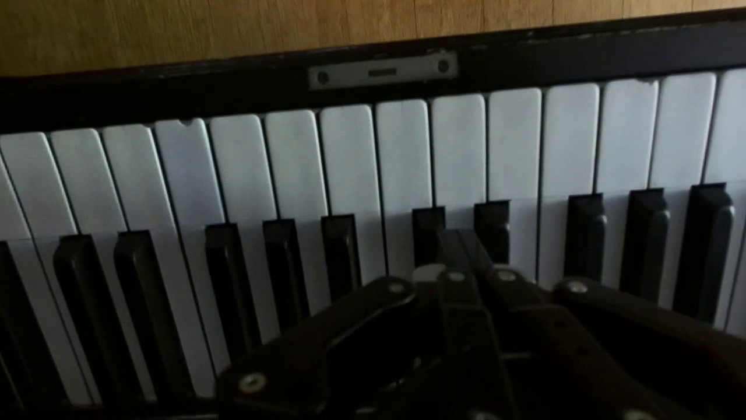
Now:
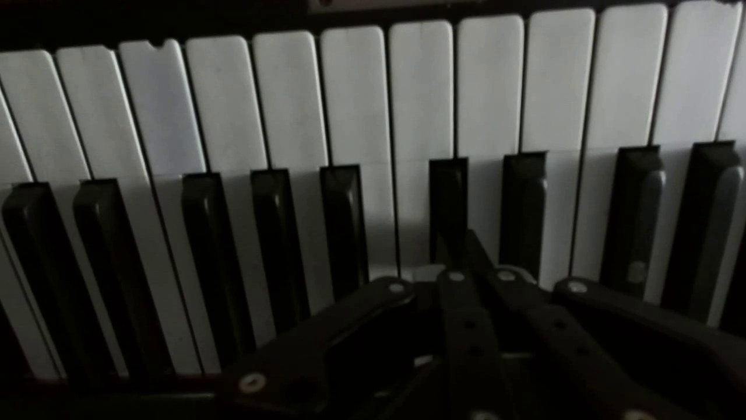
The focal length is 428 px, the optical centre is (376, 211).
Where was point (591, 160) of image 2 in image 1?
[547, 206]
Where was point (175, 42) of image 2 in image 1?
[200, 120]
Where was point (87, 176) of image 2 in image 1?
[124, 228]
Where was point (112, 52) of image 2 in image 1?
[148, 130]
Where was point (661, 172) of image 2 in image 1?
[603, 216]
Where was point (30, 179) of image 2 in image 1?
[75, 232]
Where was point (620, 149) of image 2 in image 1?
[570, 197]
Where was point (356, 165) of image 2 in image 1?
[352, 215]
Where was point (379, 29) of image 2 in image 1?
[367, 107]
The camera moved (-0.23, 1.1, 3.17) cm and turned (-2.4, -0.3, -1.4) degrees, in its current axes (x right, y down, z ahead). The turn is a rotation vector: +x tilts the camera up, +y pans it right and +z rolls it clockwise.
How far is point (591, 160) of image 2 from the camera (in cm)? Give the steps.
In image 1: (547, 206)
Lens distortion: small
Corrected for the turn = (547, 206) rotated by (2.4, 0.3, 1.4) degrees = (550, 192)
Parallax in x = 550 - 591 = -41 px
Pixels from centre = 550 - 376 = 174 px
Depth = (focal length × move right - pixels from centre × move ahead) / parallax = (428 × (-0.23) - 174 × 3.17) / (-41) = (-98.44 - 551.58) / (-41) = -650.02 / (-41) = 15.9 cm
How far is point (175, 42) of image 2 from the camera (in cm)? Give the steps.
In image 1: (200, 120)
Lens distortion: small
Corrected for the turn = (200, 120) rotated by (2.4, 0.3, 1.4) degrees = (203, 97)
Parallax in y = 97 - 42 = 55 px
Pixels from centre = 97 - 211 = -114 px
Depth = (focal length × move down - pixels from centre × move ahead) / parallax = (428 × 1.1 - (-114) × 3.17) / 55 = (470.8 - (-361.38)) / 55 = 832.18 / 55 = 15.1 cm
